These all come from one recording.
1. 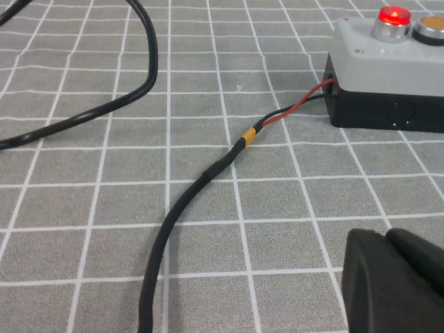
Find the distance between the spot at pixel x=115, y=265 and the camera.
About 247 millimeters.
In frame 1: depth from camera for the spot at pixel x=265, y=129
Approximately 350 millimeters.
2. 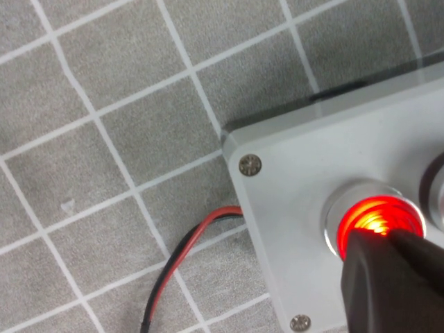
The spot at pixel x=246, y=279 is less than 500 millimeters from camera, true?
Yes.
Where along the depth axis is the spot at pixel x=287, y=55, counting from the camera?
It's about 185 millimeters away.
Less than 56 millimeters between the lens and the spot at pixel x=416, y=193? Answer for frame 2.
No.
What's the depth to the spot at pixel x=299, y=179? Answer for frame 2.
It's about 129 millimeters away.
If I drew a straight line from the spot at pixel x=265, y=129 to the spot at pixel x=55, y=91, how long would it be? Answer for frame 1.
Approximately 191 millimeters.
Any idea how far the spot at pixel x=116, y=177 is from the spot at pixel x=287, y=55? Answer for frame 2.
Just about 94 millimeters.
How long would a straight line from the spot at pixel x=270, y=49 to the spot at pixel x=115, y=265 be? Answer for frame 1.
I get 304 millimeters.
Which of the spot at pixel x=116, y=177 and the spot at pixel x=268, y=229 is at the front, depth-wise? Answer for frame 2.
I'd say the spot at pixel x=268, y=229.
